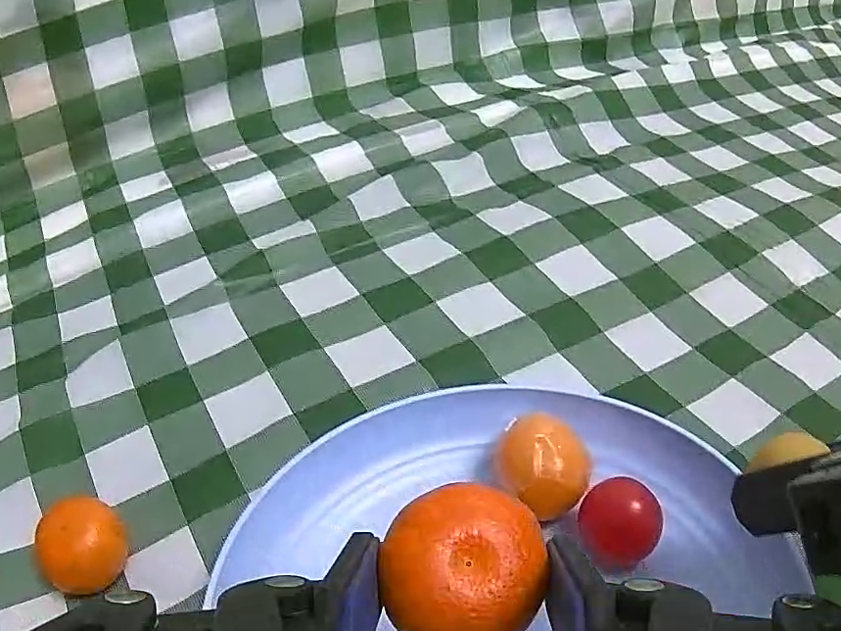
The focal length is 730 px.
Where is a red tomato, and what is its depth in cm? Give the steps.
Location: (621, 514)
Edge pixels: (590, 489), (651, 551)
Size in pixels = √((651 - 590)² + (551 - 489)²) = 87 px
Real size ≈ 3.1 cm
Distance = focal length × real size / size in pixels = 730 × 3.1 / 87 = 26.0 cm
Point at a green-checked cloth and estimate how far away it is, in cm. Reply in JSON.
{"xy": [174, 98], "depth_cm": 45.8}
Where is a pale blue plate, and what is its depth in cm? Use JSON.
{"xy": [365, 470], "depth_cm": 27.5}
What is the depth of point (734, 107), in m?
0.561
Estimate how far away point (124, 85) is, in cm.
43.3
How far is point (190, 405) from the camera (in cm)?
31.5
